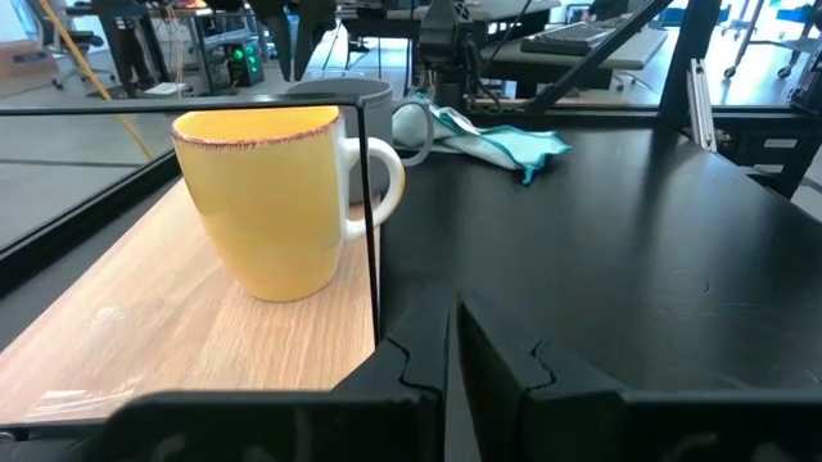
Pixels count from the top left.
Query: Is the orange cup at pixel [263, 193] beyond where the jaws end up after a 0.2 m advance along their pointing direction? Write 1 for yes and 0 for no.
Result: 0
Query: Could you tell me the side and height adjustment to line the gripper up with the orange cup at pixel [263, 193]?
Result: Left: 0.082 m, up: 0.007 m.
